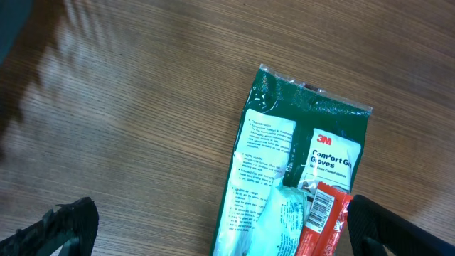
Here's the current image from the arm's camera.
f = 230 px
Q: Annotating this image, I draw a line starting at the green packet at 299,143 and ending at the gripper. Does it head left or right?
A: left
Q: Sliding the green packet at 299,143 straight sideways out of the frame, which way is the longer trip, right or left?
A: left
Q: To slide the red tube-like pack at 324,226 to the nearest side edge of the photo, which way should it move, left or right?
A: right
Q: Scanning upward from the bottom edge of the image, which of the red tube-like pack or the green packet at 299,143 do you hit first?
A: the red tube-like pack
Q: Relative to the red tube-like pack, is the camera's pointing error a rightward one?
A: no
